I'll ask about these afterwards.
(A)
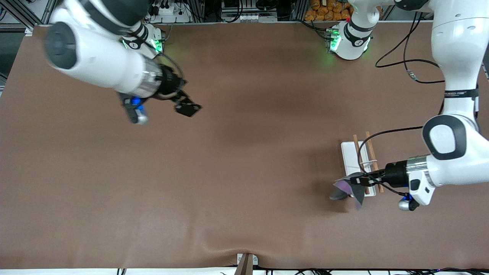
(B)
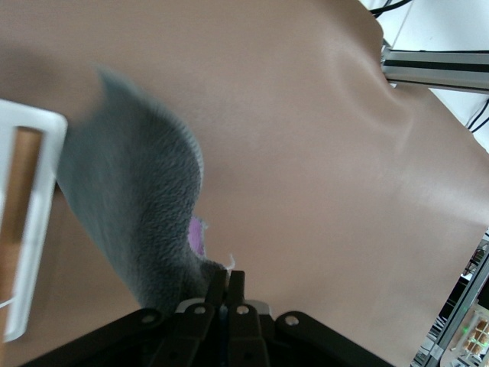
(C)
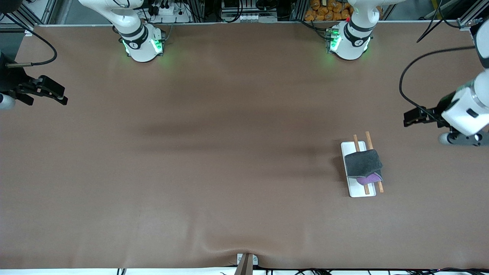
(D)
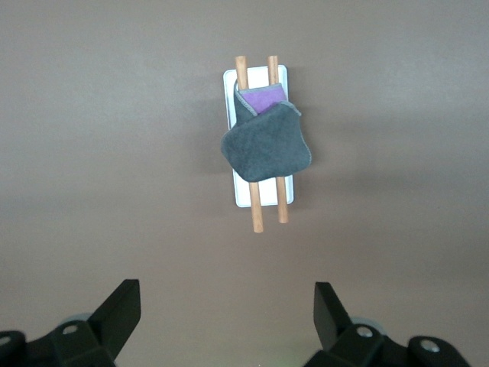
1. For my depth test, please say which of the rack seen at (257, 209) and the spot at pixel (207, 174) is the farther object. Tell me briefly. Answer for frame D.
Farther: the spot at pixel (207, 174)
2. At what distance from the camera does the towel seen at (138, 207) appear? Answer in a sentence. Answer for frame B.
I'd estimate 0.16 metres.
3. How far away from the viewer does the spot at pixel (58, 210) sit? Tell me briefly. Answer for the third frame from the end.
0.29 metres, roughly.
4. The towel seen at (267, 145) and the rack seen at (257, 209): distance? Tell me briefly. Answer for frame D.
Looks like 0.09 metres.
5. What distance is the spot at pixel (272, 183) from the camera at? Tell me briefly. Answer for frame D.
0.53 metres or so.
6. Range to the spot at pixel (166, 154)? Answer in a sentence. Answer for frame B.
It's roughly 0.18 metres from the lens.
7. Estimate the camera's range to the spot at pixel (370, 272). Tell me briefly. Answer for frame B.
Close to 0.77 metres.
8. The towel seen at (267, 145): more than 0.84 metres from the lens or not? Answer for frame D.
No.
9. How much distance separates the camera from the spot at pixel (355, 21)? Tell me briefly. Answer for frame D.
Depth: 0.48 metres.
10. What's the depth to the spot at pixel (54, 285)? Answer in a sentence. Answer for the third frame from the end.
It's roughly 0.32 metres from the lens.
